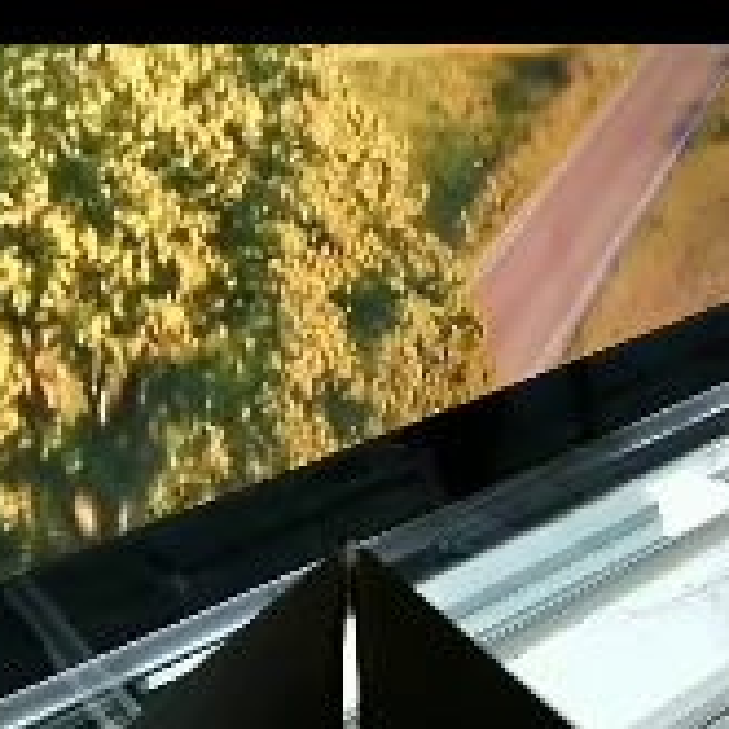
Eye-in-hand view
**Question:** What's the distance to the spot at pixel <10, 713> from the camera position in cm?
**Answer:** 32.6 centimetres

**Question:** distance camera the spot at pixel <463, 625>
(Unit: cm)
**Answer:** 42.0 centimetres

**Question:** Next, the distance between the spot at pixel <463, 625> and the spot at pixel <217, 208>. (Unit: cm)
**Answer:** 19.3 centimetres

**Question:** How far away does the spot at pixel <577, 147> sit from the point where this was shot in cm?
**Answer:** 42.8 centimetres

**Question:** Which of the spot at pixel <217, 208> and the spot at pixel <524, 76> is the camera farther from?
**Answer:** the spot at pixel <524, 76>

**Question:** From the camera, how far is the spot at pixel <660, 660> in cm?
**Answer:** 47.3 centimetres

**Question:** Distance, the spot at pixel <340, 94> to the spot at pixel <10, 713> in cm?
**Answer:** 23.3 centimetres

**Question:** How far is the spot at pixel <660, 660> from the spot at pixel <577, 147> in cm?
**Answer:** 22.9 centimetres

